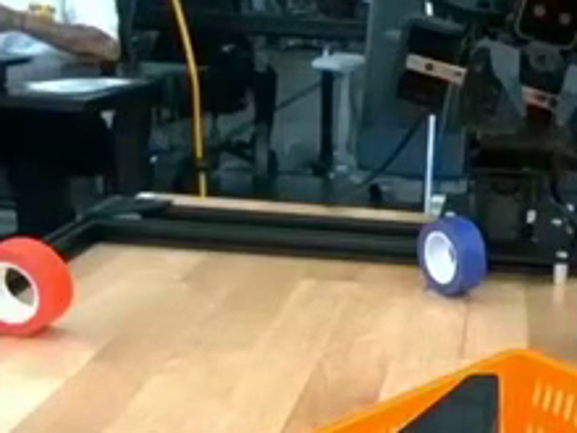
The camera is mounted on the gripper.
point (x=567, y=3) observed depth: 0.559 m
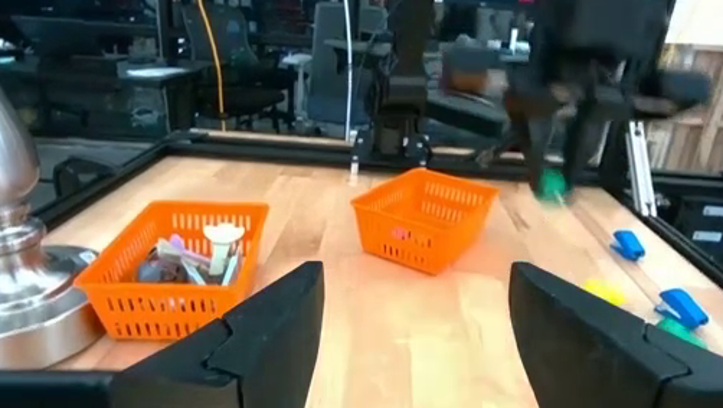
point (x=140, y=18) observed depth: 3.115 m
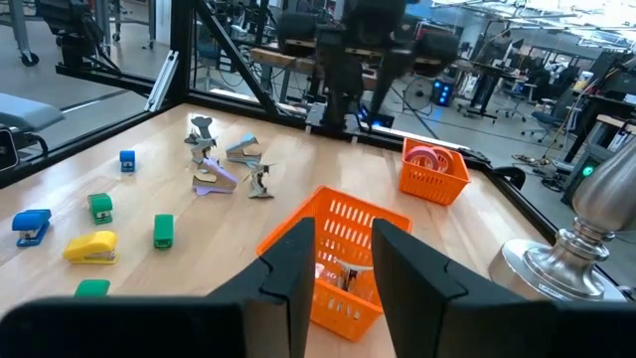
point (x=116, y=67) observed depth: 0.745 m
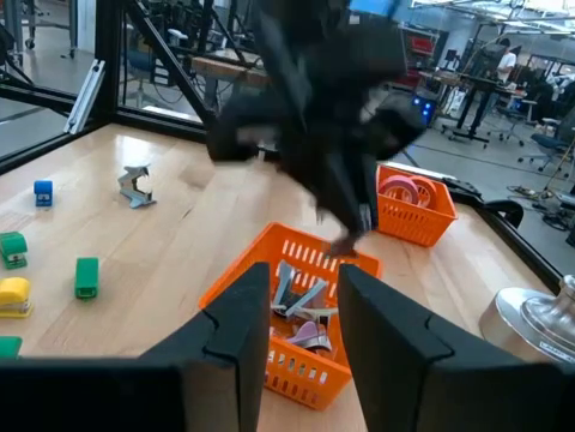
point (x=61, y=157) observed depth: 0.535 m
